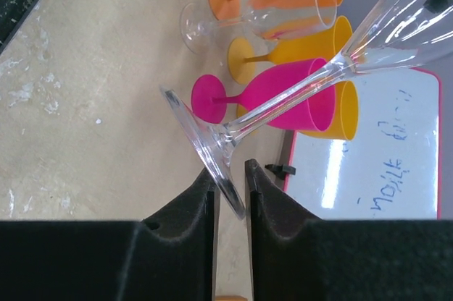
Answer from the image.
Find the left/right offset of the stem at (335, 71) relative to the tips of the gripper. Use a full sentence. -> Relative to the jaws, the side-to-side position of the stem at (335, 71) is 5.0 cm to the right.
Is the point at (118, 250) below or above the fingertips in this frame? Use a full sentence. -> In the frame, the point at (118, 250) is below the fingertips.
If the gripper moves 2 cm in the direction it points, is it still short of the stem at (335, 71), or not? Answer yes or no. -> Yes
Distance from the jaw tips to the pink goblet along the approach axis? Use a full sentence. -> In the gripper's forward direction, the gap from the tips to the pink goblet measures 13.4 cm.
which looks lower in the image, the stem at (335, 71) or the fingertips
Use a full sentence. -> The fingertips are lower in the image.
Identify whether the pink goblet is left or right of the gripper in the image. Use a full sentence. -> To center on the pink goblet, the arm must translate right.
